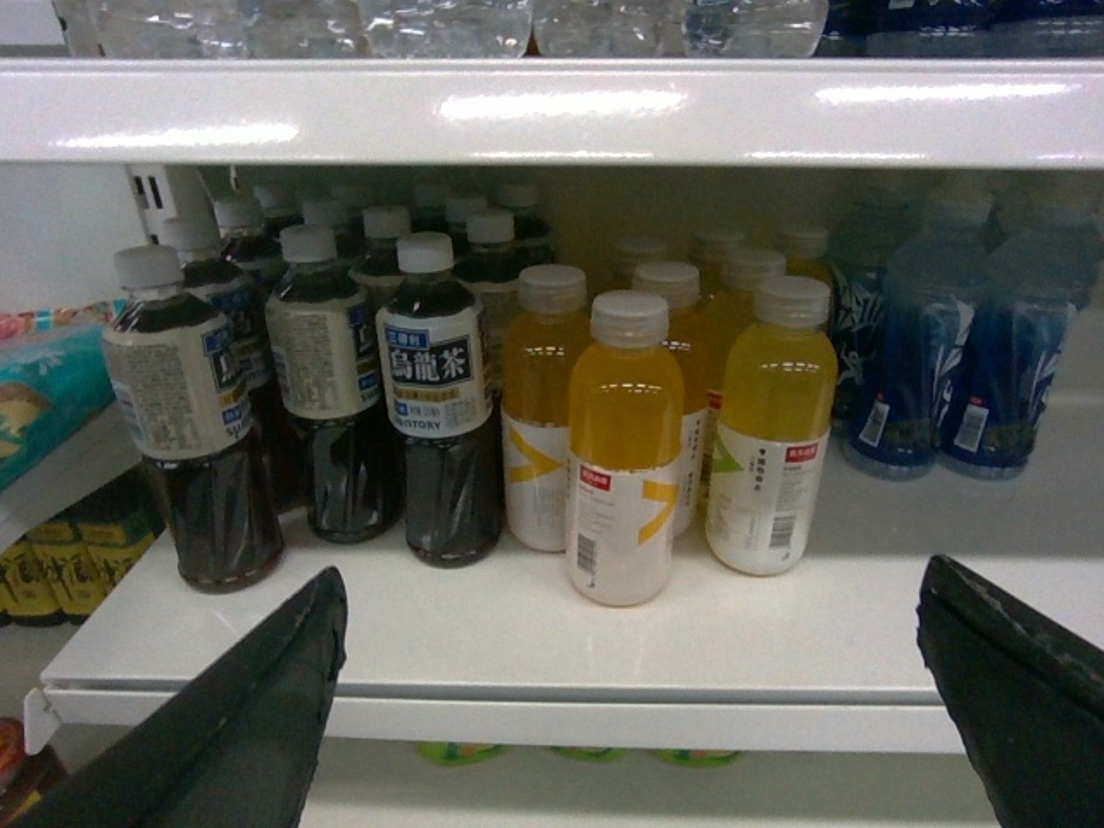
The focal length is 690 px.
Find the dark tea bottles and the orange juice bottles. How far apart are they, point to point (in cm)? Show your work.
Dark tea bottles: at (439, 421), depth ≈ 39.7 cm
Orange juice bottles: at (625, 451), depth ≈ 36.6 cm
Difference in the image plane ≈ 10.5 cm
Depth difference = 39.7 − 36.6 = 3.1 cm
Distance = √(difference in the image plane² + depth difference²) = √(10.5² + 3.1²) = 10.9 cm
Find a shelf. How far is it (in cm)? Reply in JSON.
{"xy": [552, 107], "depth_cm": 22.2}
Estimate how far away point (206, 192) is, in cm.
60.0
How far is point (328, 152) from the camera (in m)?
0.226
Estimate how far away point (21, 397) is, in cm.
45.4
